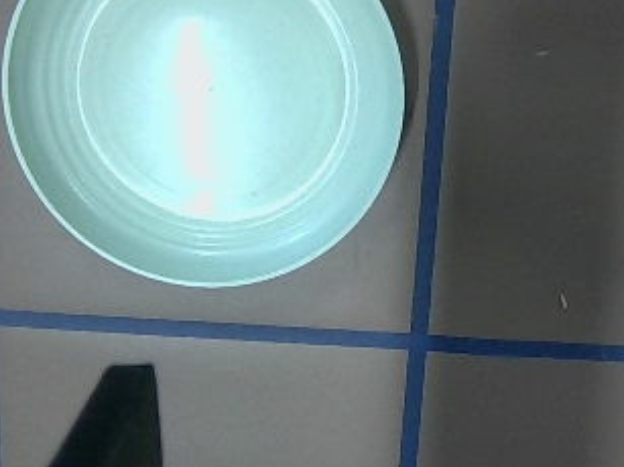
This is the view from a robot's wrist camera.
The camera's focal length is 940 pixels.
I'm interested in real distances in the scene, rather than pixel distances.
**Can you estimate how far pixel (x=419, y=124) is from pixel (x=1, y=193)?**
~0.227 meters

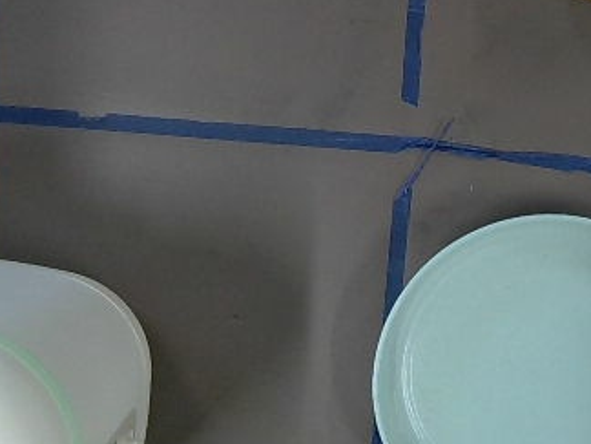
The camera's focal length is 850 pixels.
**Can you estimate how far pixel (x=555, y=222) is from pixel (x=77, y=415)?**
~0.269 meters

